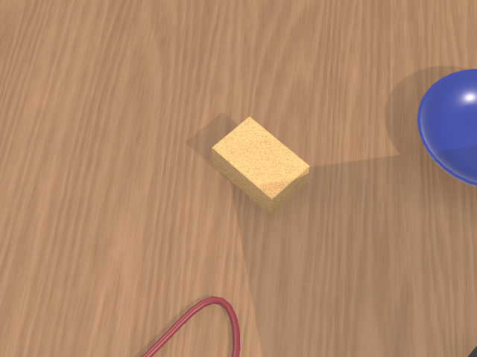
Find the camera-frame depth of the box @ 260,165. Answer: ~68.6 cm
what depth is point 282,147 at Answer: ~69.5 cm
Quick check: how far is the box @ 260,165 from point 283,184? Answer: ~2.7 cm
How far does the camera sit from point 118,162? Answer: ~72.1 cm
